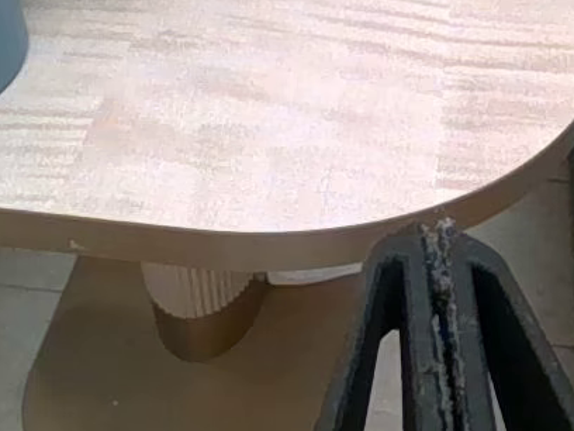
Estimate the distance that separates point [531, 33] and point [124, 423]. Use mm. Roughly 851 millimeters.
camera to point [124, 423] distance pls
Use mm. Roughly 1104 millimeters.
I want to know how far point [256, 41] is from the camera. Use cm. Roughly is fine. Roughly 38 centimeters.
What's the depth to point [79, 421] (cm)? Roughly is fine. Roughly 111 centimeters.
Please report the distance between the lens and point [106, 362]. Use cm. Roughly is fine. Roughly 117 centimeters.
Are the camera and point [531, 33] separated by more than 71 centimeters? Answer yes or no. No.
